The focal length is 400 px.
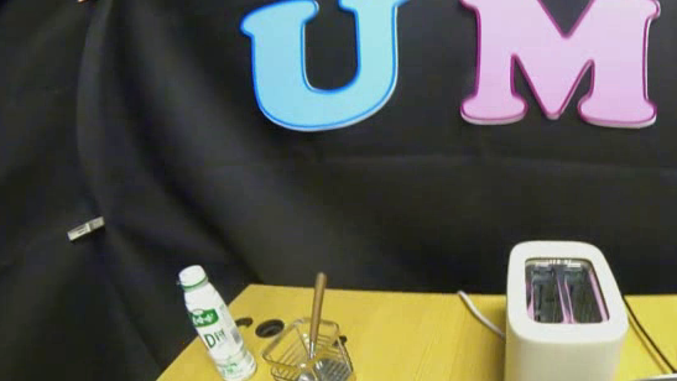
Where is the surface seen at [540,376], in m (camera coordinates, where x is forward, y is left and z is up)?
(0.308, -0.182, -0.203)

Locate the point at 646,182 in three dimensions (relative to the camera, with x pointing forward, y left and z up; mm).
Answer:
(581, -553, 40)

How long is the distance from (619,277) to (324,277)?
0.590 meters

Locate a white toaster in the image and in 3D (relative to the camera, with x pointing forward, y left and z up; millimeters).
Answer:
(564, 329), at (290, -194, -139)

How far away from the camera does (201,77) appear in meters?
0.835

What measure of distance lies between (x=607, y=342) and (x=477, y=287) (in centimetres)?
50.0

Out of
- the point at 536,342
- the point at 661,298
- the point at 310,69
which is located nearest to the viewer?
the point at 536,342

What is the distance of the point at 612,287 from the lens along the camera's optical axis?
0.329 metres

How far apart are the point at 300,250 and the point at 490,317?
44.4cm

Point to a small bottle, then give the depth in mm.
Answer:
[214, 342], 521 mm

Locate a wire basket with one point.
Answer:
[312, 372]

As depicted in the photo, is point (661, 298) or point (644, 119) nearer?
point (661, 298)

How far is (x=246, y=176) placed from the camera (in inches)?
33.65

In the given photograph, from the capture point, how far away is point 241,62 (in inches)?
31.35

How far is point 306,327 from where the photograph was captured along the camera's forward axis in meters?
0.532

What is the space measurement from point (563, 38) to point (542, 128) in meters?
0.195

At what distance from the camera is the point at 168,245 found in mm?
975

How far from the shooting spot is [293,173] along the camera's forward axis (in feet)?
2.691

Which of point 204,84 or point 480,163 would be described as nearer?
point 480,163

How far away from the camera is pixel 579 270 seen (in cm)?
39.3
